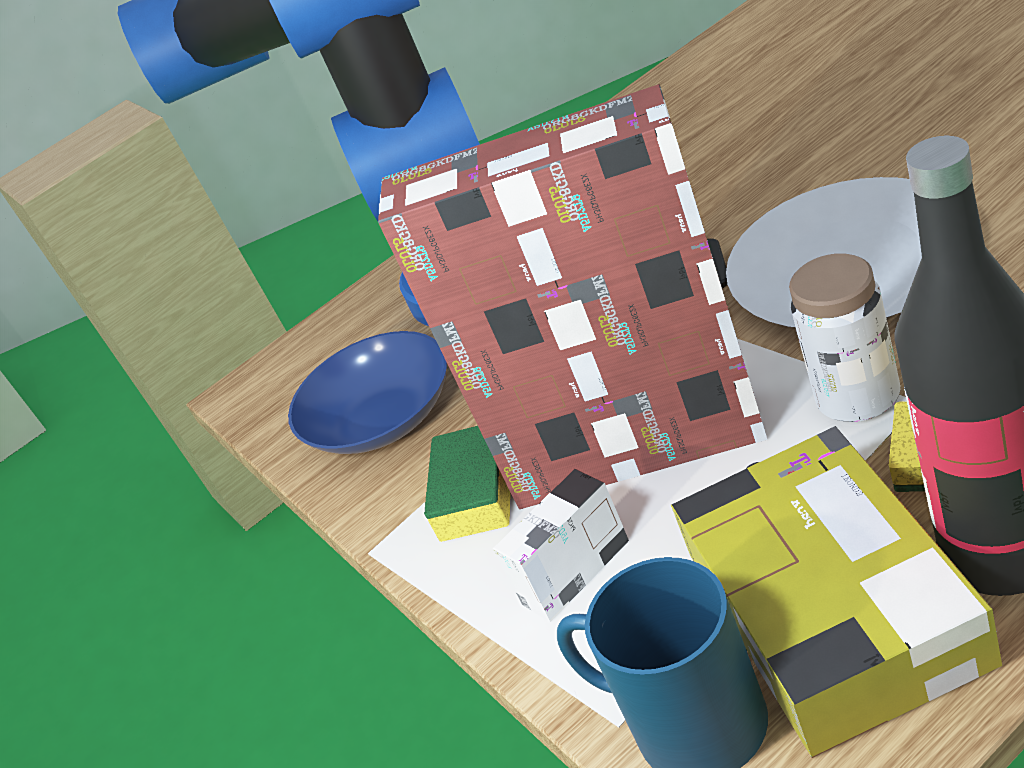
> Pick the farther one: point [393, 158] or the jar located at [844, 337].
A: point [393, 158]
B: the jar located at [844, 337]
A
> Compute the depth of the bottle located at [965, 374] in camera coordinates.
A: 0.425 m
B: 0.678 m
B
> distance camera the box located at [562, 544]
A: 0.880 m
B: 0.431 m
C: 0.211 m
A
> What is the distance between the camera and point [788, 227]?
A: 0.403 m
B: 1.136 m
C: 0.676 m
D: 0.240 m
B
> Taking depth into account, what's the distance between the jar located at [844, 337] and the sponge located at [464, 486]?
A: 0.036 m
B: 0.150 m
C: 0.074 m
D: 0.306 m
D
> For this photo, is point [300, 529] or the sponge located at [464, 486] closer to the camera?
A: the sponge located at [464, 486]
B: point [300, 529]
A
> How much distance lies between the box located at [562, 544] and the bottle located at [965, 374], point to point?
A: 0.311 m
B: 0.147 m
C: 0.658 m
A
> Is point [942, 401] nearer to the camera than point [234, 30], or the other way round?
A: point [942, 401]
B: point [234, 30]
A
